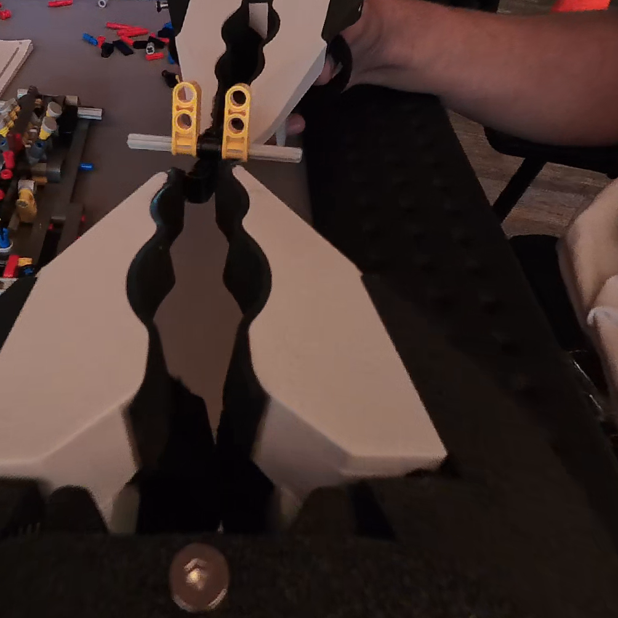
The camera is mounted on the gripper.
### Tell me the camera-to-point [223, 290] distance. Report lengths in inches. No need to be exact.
10

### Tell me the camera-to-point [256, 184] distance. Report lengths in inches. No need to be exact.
5

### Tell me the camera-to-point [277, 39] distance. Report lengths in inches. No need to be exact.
8

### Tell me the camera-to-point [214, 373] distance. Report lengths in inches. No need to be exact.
9

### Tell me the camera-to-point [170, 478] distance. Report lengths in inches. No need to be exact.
8

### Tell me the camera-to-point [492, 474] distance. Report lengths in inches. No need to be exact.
3

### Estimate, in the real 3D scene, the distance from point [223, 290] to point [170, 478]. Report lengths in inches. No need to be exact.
4

